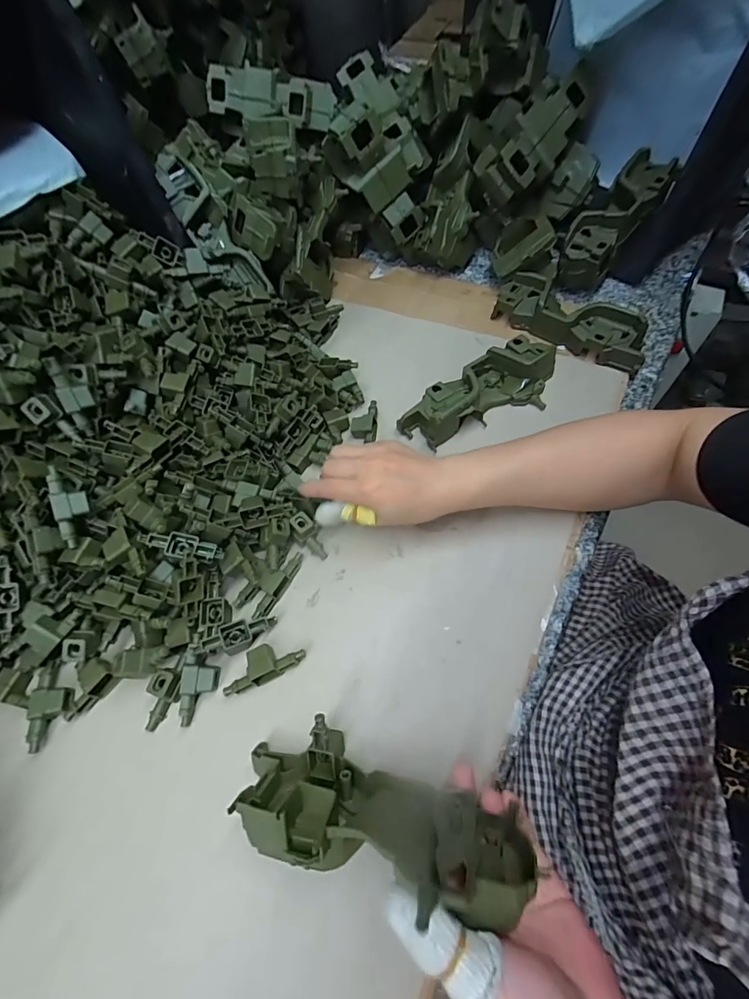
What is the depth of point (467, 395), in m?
0.431
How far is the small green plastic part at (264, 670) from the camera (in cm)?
34.5
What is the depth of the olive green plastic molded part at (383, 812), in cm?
26.8
